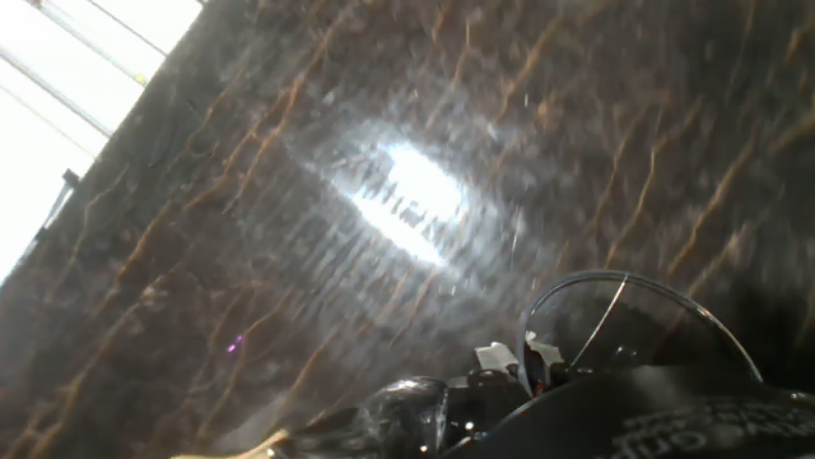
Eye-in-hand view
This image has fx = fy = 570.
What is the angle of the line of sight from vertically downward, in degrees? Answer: 8 deg
